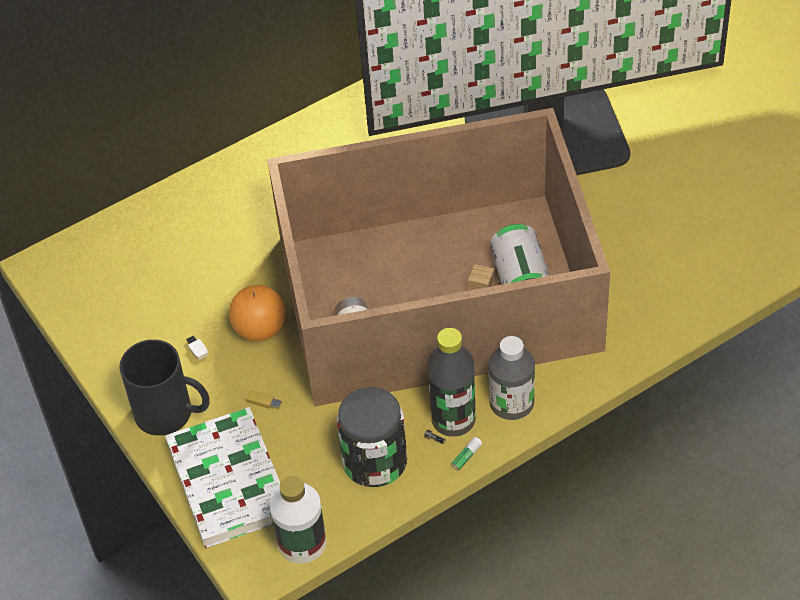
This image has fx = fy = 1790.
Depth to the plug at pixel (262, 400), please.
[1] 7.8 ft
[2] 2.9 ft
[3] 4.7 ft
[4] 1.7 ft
1
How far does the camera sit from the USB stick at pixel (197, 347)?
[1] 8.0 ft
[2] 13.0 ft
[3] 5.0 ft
1
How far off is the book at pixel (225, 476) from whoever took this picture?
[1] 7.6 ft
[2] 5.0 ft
1
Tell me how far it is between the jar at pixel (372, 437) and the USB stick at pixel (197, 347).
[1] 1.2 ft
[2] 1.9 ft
1
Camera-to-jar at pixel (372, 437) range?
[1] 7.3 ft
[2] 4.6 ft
1
